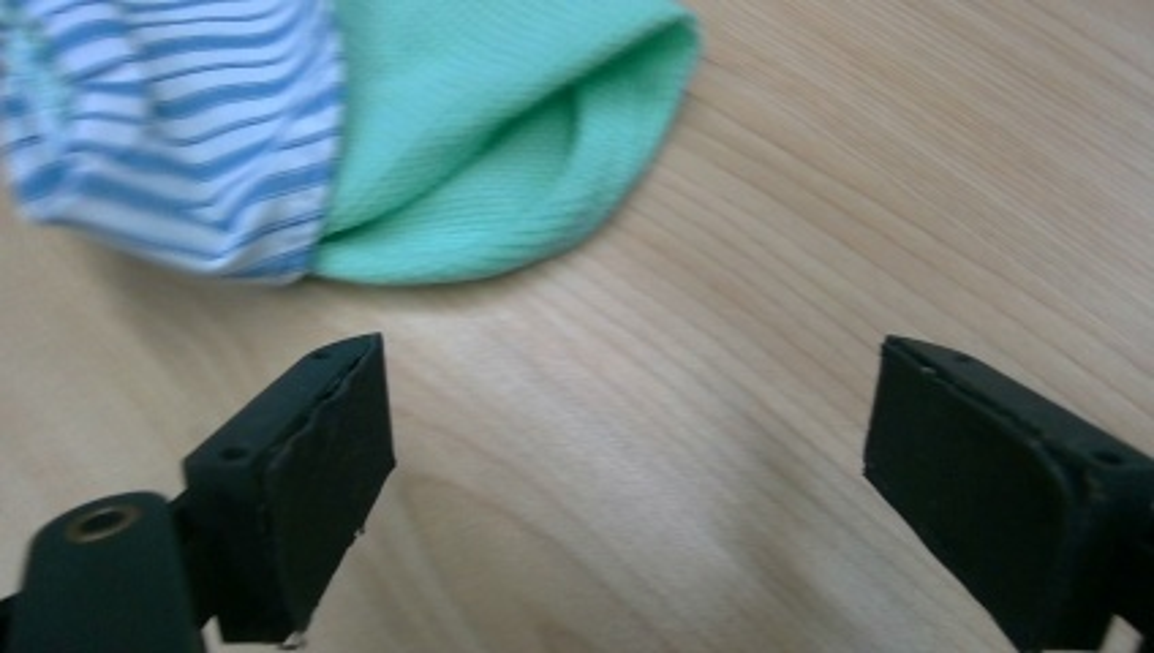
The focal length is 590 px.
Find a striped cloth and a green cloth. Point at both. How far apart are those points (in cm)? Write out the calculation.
Striped cloth: at (170, 107), depth ≈ 12.7 cm
Green cloth: at (515, 96), depth ≈ 13.7 cm
Difference in the image plane ≈ 7.4 cm
Depth difference = 13.7 - 12.7 = 1.0 cm
Straight-line distance = √(difference in the image plane² + depth difference²) = √(7.4² + 1.0²) = 7.5 cm
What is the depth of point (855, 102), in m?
0.157
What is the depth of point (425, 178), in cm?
13.5
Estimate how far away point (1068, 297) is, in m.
0.135
